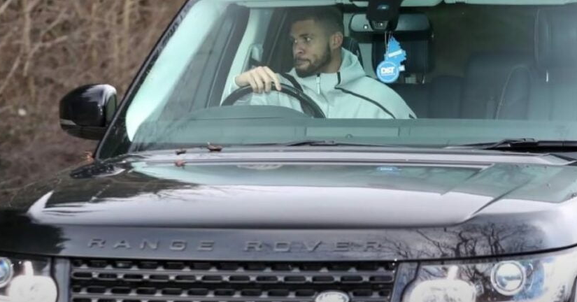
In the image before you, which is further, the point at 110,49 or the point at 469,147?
the point at 110,49

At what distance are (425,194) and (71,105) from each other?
3126 mm

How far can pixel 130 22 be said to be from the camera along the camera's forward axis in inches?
1094

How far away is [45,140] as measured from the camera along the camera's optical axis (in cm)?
2607

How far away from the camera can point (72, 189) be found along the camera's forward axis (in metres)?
9.15

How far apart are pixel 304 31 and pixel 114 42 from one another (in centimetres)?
1546

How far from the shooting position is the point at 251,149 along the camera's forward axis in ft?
33.6

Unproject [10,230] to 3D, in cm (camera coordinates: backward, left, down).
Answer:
(-863, 73, 21)

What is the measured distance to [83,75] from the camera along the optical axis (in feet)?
88.0

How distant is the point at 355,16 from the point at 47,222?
11.5ft

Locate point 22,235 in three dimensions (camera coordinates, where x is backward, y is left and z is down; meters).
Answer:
(-8.55, 0.69, 0.22)

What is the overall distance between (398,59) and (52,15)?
15.4m

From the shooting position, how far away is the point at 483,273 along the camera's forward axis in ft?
26.1

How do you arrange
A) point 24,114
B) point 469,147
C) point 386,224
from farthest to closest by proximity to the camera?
point 24,114 > point 469,147 > point 386,224

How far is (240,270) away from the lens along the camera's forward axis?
26.3ft

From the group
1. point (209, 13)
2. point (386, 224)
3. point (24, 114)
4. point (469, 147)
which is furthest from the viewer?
point (24, 114)

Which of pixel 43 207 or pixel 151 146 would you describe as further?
pixel 151 146

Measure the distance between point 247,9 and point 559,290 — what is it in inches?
175

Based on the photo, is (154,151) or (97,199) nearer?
(97,199)

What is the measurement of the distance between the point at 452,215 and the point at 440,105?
289 cm

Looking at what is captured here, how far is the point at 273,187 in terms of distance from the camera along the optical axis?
875cm

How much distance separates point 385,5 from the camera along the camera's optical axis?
38.6ft

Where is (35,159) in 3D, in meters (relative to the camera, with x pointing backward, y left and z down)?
(-25.70, 1.97, 0.07)
